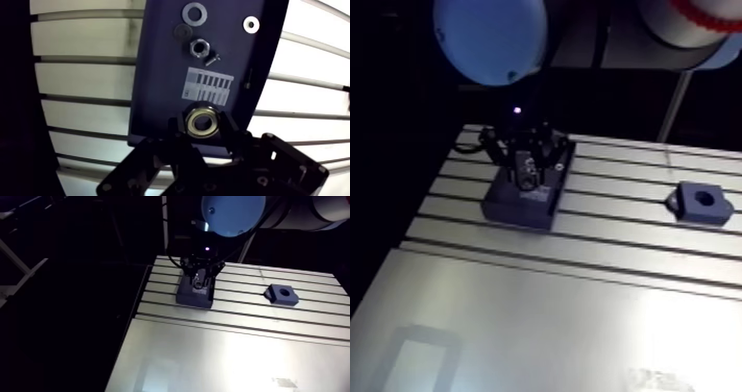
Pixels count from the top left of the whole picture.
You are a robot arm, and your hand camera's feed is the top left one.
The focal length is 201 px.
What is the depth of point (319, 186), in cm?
8.4
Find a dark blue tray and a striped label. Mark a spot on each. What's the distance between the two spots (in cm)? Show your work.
Dark blue tray: at (161, 78), depth ≈ 20.6 cm
Striped label: at (208, 85), depth ≈ 20.8 cm
Gap across the image ≈ 4.9 cm
Depth gap = 20.8 − 20.6 = 0.2 cm
Total distance = √(gap across the image² + depth gap²) = √(4.9² + 0.2²) = 4.9 cm
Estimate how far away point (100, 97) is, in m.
0.222
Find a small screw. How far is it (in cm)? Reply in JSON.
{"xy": [211, 60], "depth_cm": 19.0}
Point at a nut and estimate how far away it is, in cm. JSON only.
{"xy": [200, 48], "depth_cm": 18.5}
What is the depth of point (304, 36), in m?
0.186
